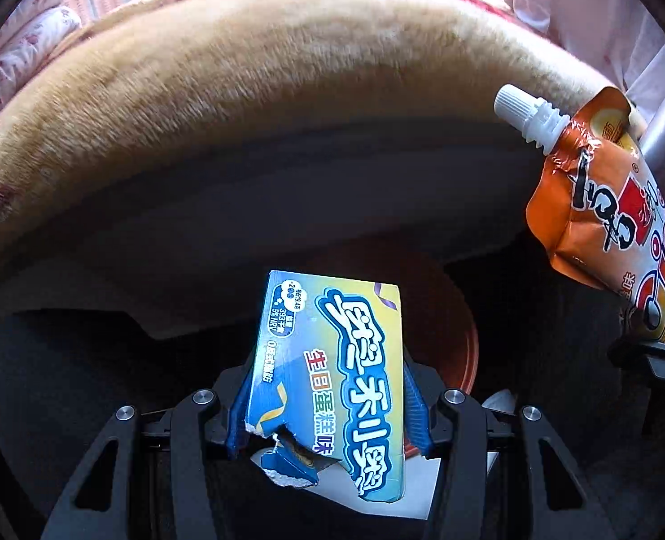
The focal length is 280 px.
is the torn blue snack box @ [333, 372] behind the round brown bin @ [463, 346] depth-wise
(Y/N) N
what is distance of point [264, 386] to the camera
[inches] About 2.9 in.
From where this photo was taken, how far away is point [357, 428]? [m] Close to 0.073 m.
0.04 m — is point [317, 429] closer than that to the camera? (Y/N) N
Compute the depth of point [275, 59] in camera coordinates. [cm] Point [275, 59] sits about 8.1 cm away.
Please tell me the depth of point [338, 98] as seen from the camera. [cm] The depth is 9.6 cm.
